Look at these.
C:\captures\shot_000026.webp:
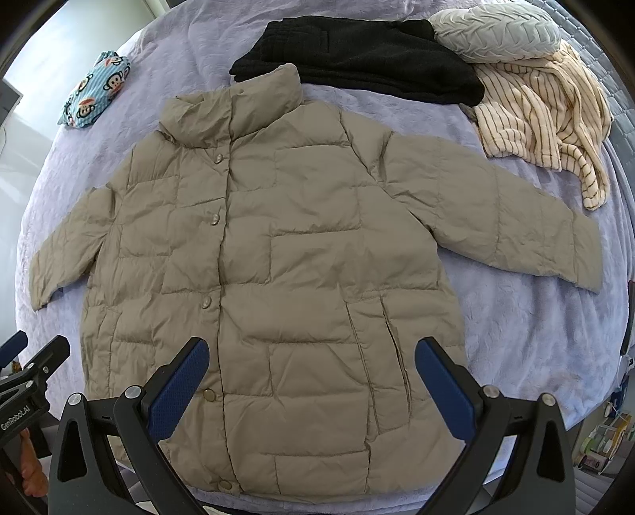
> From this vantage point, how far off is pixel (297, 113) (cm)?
28.8 centimetres
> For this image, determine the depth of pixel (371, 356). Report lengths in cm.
22.4 centimetres
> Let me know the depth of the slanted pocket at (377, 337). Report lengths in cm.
23.1 centimetres
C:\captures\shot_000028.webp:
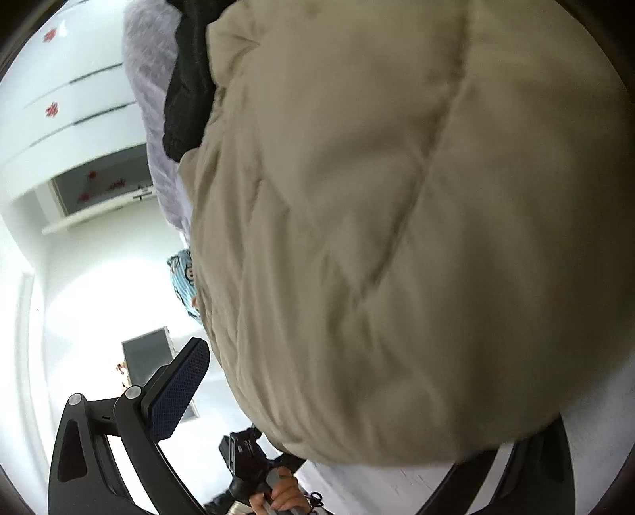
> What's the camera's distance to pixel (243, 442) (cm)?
33.0 centimetres
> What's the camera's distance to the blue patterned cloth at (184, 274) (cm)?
83.1 centimetres
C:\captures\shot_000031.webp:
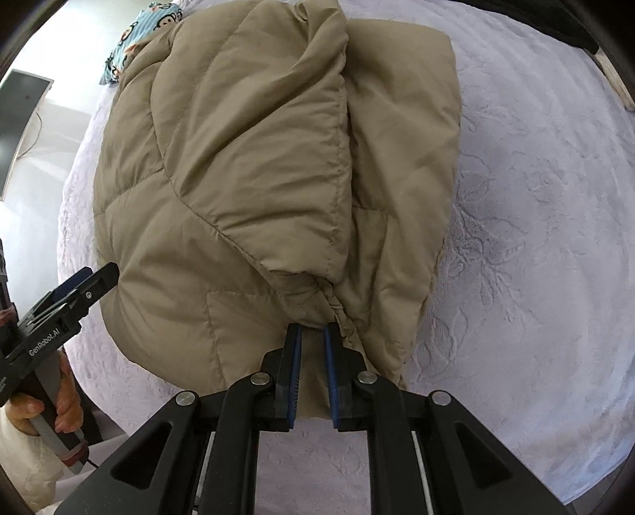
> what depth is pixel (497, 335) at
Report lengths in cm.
11.7 centimetres
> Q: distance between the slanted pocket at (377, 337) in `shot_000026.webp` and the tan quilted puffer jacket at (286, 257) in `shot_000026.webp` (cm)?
12.6 centimetres
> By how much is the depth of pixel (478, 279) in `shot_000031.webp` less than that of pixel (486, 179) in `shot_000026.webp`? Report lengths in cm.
14.0 centimetres
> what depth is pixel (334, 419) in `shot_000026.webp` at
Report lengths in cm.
20.5 centimetres
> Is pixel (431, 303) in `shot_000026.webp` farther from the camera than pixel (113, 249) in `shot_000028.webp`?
nope
